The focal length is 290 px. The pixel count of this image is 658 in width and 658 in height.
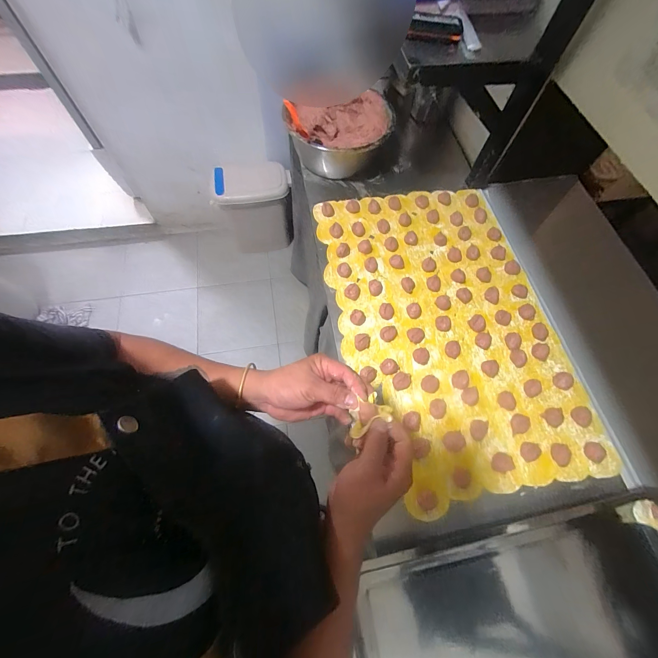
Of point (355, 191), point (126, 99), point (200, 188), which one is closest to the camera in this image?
point (355, 191)

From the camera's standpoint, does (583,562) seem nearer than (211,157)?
Yes

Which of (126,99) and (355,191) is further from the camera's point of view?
(126,99)

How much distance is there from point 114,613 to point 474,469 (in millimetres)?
554

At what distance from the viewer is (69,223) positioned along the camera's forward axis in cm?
173.4

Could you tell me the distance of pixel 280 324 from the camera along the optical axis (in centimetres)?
172.0

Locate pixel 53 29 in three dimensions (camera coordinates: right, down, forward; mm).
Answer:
(-959, -1042, 1016)

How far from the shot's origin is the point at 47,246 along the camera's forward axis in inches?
62.61

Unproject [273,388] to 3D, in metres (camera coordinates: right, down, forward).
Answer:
(-0.069, 0.075, 0.366)

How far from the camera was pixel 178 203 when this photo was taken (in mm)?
1526

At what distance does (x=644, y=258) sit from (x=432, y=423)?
1079mm

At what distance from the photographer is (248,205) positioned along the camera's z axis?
4.458 ft

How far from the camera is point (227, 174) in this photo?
53.95 inches

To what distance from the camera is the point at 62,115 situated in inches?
74.74

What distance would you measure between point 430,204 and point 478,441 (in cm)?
60.9

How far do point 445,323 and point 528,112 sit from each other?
1.745 ft

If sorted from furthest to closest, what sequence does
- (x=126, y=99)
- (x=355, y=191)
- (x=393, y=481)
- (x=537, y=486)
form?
(x=126, y=99), (x=355, y=191), (x=537, y=486), (x=393, y=481)

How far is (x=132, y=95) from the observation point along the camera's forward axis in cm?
118.5

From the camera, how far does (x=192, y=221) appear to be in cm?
161.2

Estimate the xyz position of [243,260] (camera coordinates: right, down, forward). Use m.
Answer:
(-0.494, -0.393, 1.681)

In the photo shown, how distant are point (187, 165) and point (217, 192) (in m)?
0.192

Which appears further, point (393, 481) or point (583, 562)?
point (583, 562)

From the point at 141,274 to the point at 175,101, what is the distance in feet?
2.759
